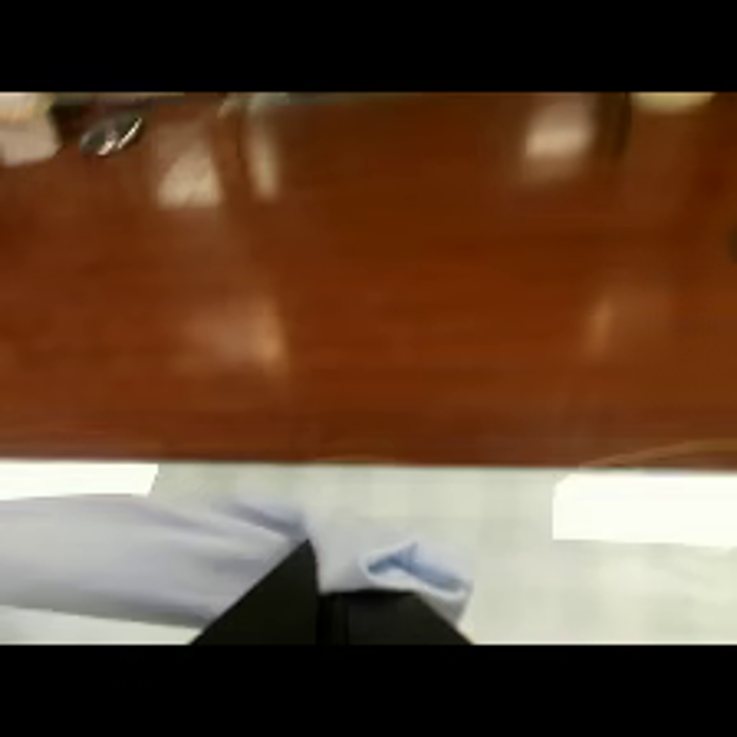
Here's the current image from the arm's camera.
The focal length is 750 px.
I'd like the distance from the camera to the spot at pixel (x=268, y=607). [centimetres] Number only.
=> 14.7
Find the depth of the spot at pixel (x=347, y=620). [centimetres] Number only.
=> 15.0
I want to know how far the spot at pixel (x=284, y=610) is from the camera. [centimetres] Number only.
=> 14.5
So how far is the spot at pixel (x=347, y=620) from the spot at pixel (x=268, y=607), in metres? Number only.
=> 0.016
